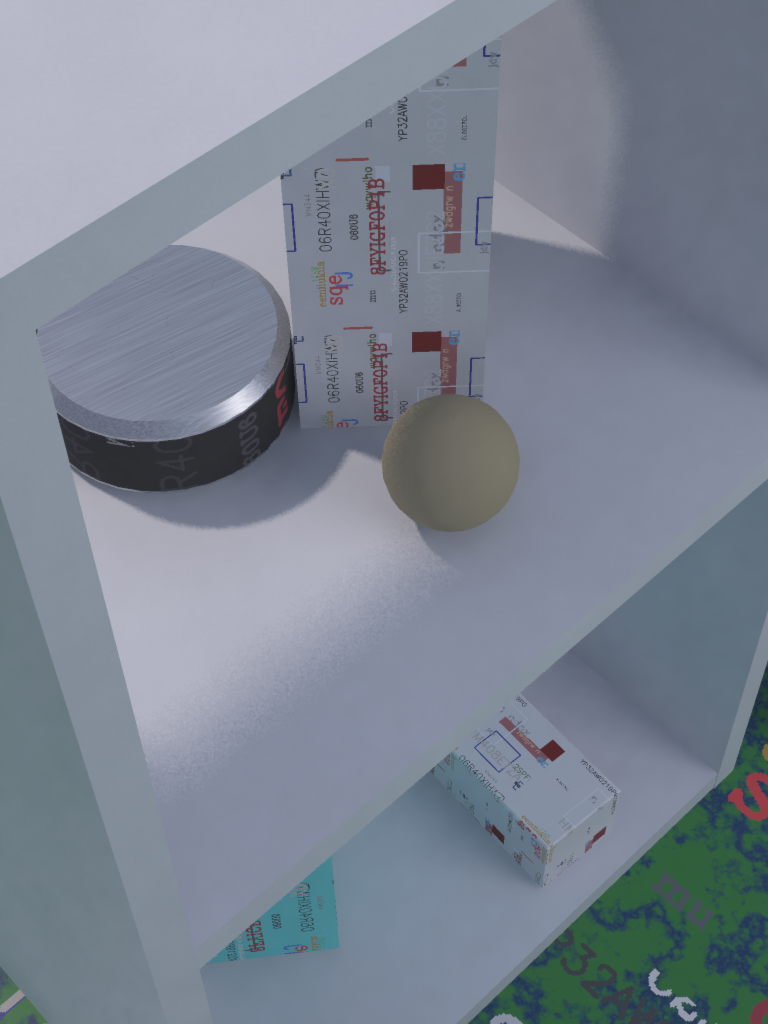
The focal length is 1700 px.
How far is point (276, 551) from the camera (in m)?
0.535
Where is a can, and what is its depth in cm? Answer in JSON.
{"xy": [172, 372], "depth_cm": 53.4}
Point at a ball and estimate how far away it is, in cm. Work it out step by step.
Pixel: (450, 462)
Endpoints: (382, 463), (519, 463)
Size in pixels = 519 − 382 = 137 px
Real size ≈ 4.2 cm
Depth = focal length × real size / size in pixels = 1700 × 4.2 / 137 = 52.1 cm
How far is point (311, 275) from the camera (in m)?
0.507
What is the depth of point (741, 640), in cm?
69.2
